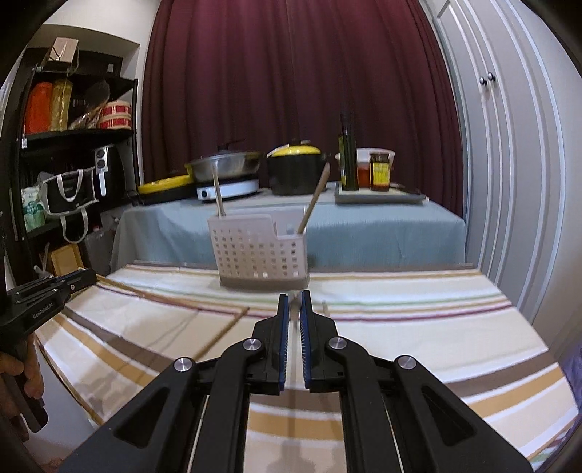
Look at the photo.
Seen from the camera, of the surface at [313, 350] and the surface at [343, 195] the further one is the surface at [343, 195].
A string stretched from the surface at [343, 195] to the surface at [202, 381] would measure 0.630 m.
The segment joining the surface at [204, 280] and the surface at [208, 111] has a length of 1.034 m.
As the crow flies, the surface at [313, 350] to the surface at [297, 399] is 0.170 m.
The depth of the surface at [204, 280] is 0.483 m.
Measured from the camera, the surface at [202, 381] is 0.062 m away.
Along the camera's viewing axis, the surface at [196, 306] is 0.381 m out.
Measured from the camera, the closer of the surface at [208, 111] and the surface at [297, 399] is the surface at [297, 399].
